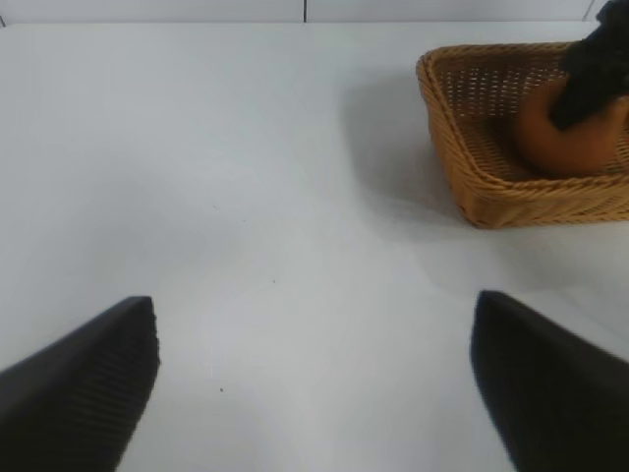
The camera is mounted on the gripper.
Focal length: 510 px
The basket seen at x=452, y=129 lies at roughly 43.7 cm from the camera.
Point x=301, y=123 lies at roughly 55.0 cm from the camera.
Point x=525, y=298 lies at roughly 42.4 cm from the camera.
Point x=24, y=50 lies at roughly 61.1 cm from the camera.
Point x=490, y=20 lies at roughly 70.9 cm from the camera.
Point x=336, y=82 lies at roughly 60.2 cm from the camera.
